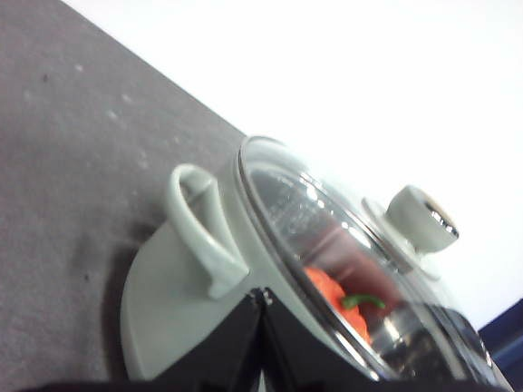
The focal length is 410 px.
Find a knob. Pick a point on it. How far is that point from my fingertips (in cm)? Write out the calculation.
Where the fingertips would meet: at (260, 301), depth ≈ 13.3 cm
Knob: at (420, 218), depth ≈ 25.8 cm
Forward = object depth - fingertip depth = 25.8 - 13.3 = 12.5 cm
Right of the fingertips ≈ 10.0 cm
Down from the fingertips ≈ -2.7 cm
Distance = √(forward² + right² + down²) = √(12.5² + 10.0² + (-2.7)²) = 16.2 cm
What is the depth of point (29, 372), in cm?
21.7
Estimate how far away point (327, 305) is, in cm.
18.3
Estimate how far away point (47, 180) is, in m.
0.329
